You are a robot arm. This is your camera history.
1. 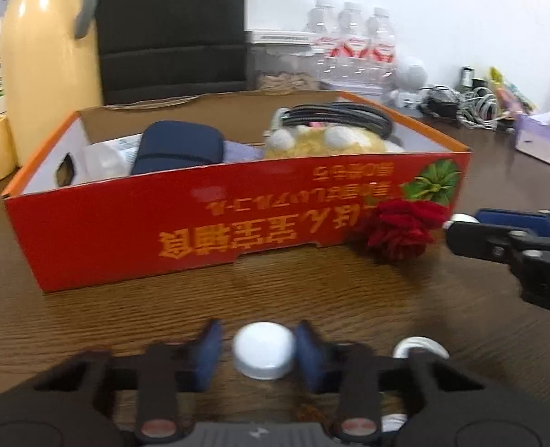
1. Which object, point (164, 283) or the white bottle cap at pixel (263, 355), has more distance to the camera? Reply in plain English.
Point (164, 283) lies farther out.
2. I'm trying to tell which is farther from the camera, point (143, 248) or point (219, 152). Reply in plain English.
Point (219, 152) is further.
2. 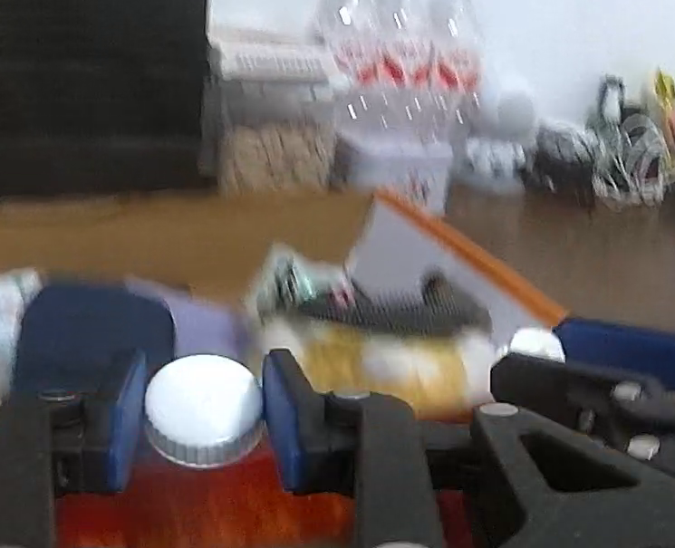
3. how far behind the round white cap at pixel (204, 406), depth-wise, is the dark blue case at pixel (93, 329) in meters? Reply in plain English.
Looks like 0.14 metres.
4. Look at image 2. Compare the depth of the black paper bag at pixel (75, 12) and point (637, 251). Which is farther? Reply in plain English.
My answer is point (637, 251).
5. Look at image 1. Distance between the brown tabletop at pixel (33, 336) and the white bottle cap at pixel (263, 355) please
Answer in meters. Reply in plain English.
roughly 0.13 metres
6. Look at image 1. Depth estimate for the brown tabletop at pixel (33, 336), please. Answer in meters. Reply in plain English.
I'd estimate 0.15 metres.
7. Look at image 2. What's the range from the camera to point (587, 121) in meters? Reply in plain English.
Estimated at 0.86 metres.
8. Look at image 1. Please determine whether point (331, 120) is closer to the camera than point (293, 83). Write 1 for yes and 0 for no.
1
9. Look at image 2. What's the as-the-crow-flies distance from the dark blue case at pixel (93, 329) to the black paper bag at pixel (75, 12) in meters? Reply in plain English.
0.32 metres or so.
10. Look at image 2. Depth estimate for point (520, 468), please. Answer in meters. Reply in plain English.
0.09 metres or so.
